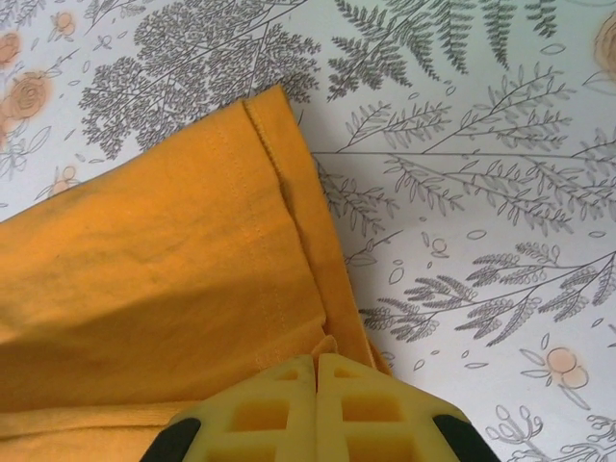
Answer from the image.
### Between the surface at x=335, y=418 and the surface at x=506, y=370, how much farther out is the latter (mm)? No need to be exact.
Around 94 mm

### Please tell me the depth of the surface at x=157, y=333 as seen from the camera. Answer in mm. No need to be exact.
Around 187 mm

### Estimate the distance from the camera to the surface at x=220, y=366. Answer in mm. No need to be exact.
Around 179 mm

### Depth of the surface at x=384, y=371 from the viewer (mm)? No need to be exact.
Around 167 mm

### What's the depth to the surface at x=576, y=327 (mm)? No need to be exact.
Around 154 mm

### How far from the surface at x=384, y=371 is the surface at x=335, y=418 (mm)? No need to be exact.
Around 112 mm

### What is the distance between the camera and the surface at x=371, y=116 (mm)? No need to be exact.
Around 182 mm

